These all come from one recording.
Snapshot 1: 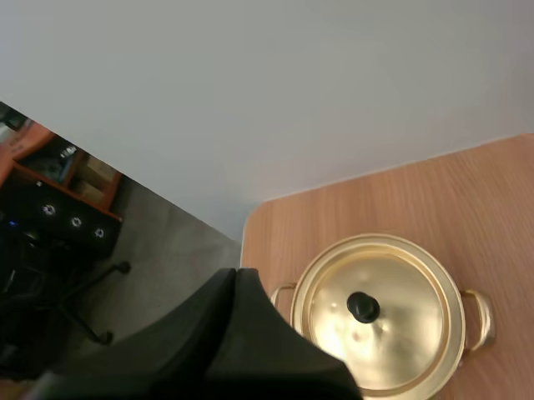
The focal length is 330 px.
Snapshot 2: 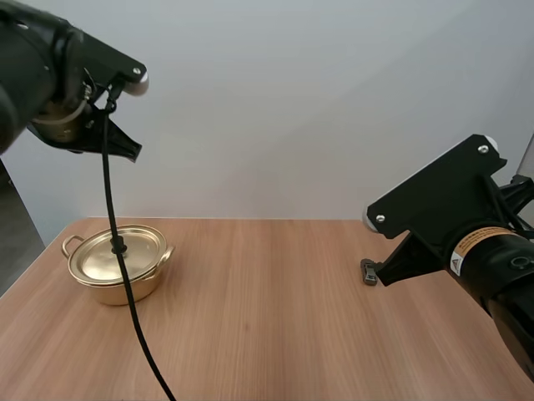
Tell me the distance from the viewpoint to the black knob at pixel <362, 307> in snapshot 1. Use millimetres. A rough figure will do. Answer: ~301 mm.
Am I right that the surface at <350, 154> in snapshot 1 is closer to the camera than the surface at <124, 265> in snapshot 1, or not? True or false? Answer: True.
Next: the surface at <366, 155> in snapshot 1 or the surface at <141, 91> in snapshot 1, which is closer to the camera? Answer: The surface at <141, 91> in snapshot 1.
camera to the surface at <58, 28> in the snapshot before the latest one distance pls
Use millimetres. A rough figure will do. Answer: ~296 mm.
